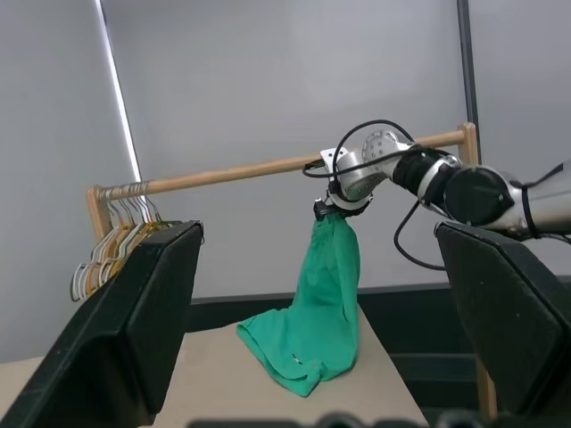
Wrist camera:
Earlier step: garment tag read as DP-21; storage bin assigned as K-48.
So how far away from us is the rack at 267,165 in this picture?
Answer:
That's 27.4 in.
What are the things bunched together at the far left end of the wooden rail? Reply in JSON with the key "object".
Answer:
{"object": "clothes hangers"}
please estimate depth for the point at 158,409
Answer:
Somewhere near 2.8 in.
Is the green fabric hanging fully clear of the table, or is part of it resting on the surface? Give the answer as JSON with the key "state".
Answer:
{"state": "partly resting on the surface"}
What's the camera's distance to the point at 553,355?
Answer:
Maybe 2.4 in.
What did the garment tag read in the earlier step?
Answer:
The garment tag read DP-21.
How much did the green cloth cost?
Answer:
Can't tell from the photo.
